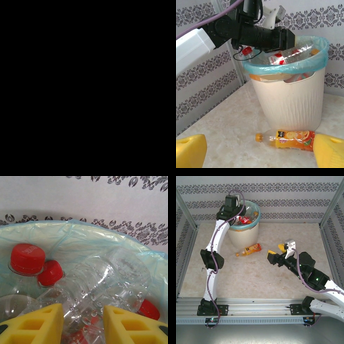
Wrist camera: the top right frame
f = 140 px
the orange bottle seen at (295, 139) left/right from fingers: 0.11 m to the right
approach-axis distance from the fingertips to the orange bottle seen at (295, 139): 0.26 m
